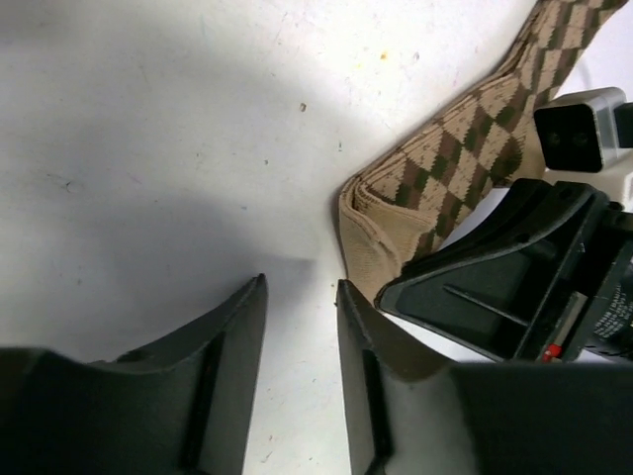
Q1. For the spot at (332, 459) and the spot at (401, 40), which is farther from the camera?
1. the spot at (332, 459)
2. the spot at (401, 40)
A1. 1

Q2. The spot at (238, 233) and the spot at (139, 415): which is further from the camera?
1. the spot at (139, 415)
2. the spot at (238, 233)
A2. 2

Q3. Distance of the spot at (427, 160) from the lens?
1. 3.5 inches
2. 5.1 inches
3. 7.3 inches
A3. 3

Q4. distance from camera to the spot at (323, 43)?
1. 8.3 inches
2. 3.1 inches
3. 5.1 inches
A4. 3

